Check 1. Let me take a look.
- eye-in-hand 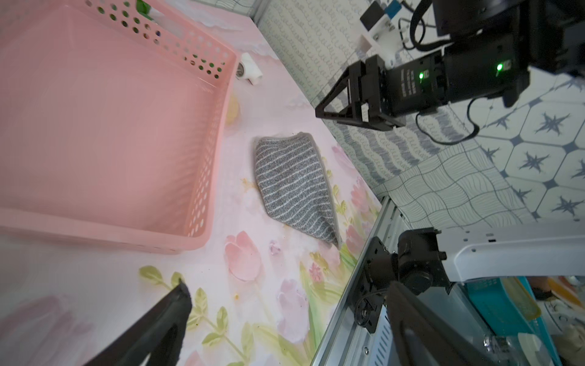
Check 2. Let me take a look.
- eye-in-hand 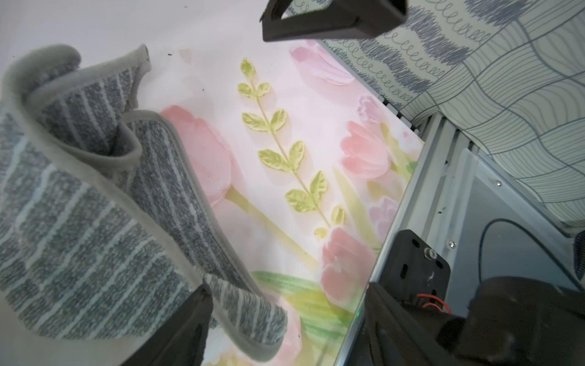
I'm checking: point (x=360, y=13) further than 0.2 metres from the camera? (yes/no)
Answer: no
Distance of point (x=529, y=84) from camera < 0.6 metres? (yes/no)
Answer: yes
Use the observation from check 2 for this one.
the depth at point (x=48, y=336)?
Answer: 0.120 metres
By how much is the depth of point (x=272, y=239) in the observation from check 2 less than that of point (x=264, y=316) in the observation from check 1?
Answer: 0.088 metres
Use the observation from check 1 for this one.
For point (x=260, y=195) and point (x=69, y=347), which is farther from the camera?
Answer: point (x=260, y=195)
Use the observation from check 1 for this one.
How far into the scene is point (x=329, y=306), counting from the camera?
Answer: 0.346 metres
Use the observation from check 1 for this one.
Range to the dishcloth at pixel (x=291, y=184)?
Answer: 0.395 metres
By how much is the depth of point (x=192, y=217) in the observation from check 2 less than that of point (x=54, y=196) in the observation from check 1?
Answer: 0.036 metres
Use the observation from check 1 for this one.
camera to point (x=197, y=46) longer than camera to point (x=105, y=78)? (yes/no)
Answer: yes
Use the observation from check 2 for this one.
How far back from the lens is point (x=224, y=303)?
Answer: 0.130 metres
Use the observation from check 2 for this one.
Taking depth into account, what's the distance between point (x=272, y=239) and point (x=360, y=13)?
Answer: 0.162 metres
